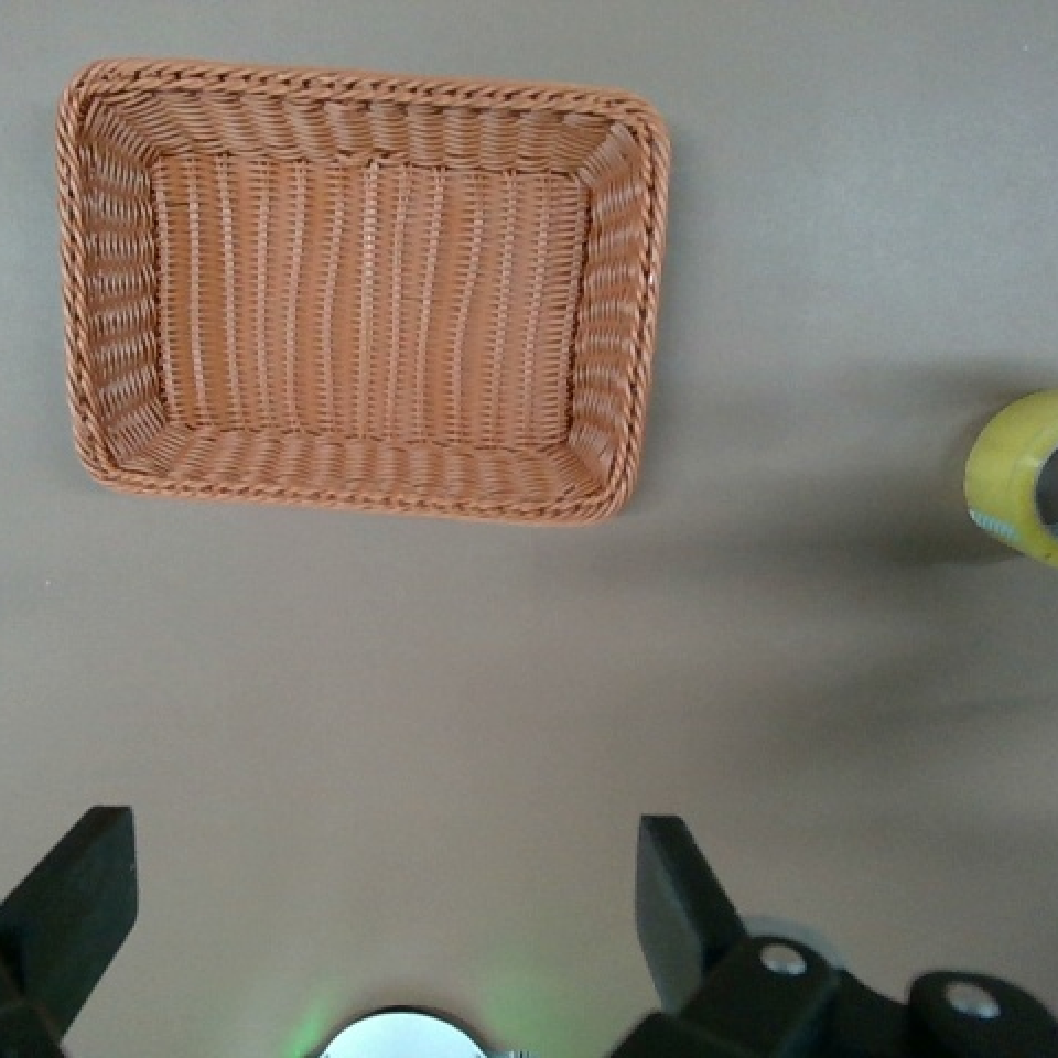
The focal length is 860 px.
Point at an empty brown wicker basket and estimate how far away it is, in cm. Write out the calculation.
Position in the image: (366, 84)
Edge pixels: (63, 272), (657, 311)
Apparent size = sqrt((657 - 63)**2 + (311 - 272)**2) = 595 px
Real size ~ 34.6 cm
Distance from the camera = focal length * real size / apparent size = 860 * 34.6 / 595 = 50.0 cm
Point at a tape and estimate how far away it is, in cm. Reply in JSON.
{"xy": [1021, 452], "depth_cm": 53.0}
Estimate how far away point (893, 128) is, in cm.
52.0
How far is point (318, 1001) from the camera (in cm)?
68.9
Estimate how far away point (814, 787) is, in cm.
62.9
